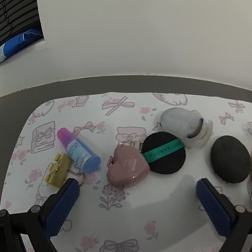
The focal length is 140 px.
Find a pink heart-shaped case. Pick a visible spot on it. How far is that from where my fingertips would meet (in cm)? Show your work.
Where the fingertips would meet: at (137, 175), depth ≈ 13.1 cm
Pink heart-shaped case: at (126, 167), depth ≈ 10.6 cm
Ahead = object depth − fingertip depth = 10.6 − 13.1 = -2.5 cm
Right of the fingertips ≈ -0.9 cm
Down from the fingertips ≈ -1.2 cm
Total distance = √(ahead² + right² + down²) = √((-2.5)² + (-0.9)² + (-1.2)²) = 2.9 cm
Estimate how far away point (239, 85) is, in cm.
22.1
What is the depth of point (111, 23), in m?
0.140
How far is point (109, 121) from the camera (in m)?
0.157
